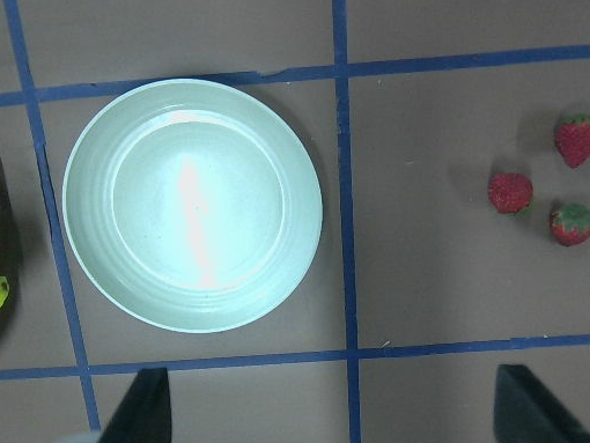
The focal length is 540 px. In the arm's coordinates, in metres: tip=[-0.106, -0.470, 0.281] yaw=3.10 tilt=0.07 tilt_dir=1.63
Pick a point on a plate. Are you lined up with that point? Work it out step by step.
Plate: at (192, 198)
Spot straight below the gripper: (313, 202)
Gap right in the picture ≈ -0.095 m
Gap up in the picture ≈ 0.002 m
Picture right, in the arm's axes = (cos(yaw), sin(yaw)) = (cos(3.10), sin(3.10)) = (-0.999, 0.042)
Picture up, in the arm's axes = (-sin(yaw), cos(yaw)) = (-0.042, -0.999)
Move = gap right × picture right + gap up × picture up = -0.095 × (-0.999, 0.042) + 0.002 × (-0.042, -0.999) = (0.095, -0.006) m
Goal = tip + move = (-0.106, -0.470) + (0.095, -0.006) = (-0.011, -0.476) m
Length of the move = √(0.095² + (-0.006)²) = 0.095 m
Lined up (within 0.02 m)? 0.095 ≥ 0.02, so no
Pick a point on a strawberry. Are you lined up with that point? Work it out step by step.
Strawberry: at (577, 138)
Spot straight below the gripper: (313, 202)
Gap right in the picture ≈ 0.191 m
Gap up in the picture ≈ 0.046 m
Picture right, in the arm's axes = (cos(yaw), sin(yaw)) = (cos(3.10), sin(3.10)) = (-0.999, 0.042)
Picture up, in the arm's axes = (-sin(yaw), cos(yaw)) = (-0.042, -0.999)
Move = gap right × picture right + gap up × picture up = 0.191 × (-0.999, 0.042) + 0.046 × (-0.042, -0.999) = (-0.193, -0.038) m
Goal = tip + move = (-0.106, -0.470) + (-0.193, -0.038) = (-0.299, -0.508) m
Length of the move = √((-0.193)² + (-0.038)²) = 0.197 m
Lined up (within 0.02 m)? 0.197 ≥ 0.02, so no
